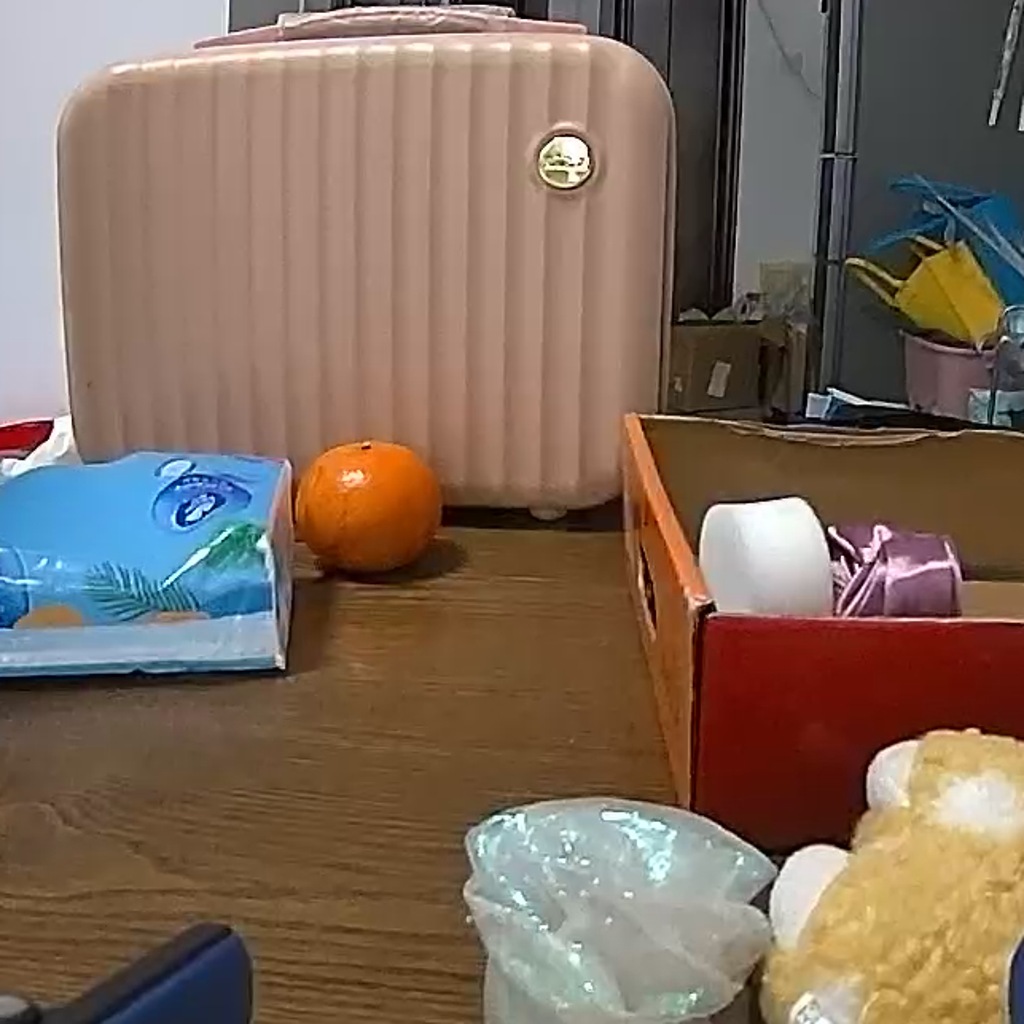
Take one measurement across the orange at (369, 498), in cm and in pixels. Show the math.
Real size ≈ 5.8 cm
Opposite edges: (369, 441), (369, 575)
Size in pixels = 575 - 441 = 134 px
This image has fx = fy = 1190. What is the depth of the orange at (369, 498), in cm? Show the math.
Distance = focal length * real size / size in pixels = 1190 * 5.8 / 134 = 51.5 cm
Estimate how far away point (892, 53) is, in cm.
274.7
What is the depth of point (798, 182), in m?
4.545
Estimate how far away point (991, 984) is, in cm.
20.5
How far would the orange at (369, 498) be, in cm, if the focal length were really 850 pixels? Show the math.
Distance = focal length * real size / size in pixels = 850 * 5.8 / 134 = 36.8 cm
